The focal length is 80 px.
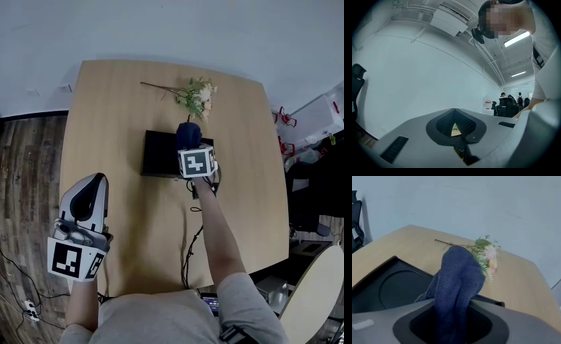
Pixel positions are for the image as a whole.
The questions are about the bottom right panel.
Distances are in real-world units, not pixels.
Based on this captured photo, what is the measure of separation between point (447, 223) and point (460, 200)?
19.5cm

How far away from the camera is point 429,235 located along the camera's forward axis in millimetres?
450

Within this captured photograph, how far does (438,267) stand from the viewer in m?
0.276

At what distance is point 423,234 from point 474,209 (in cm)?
38.4

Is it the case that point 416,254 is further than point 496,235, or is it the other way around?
point 496,235

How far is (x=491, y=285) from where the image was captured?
263mm

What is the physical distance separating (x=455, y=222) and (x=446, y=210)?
11.7 cm

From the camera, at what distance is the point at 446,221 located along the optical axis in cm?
59.1

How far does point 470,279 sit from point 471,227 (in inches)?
22.15

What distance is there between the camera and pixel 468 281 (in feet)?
0.298

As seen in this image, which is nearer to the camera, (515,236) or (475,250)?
(475,250)

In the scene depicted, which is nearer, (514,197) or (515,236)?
(514,197)

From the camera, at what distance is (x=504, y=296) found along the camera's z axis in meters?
0.235

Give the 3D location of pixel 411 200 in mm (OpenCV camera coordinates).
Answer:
(-380, -507, 539)

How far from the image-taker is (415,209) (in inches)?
22.86

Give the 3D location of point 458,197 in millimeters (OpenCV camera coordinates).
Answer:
(19, -431, 482)

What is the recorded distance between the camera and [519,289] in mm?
265
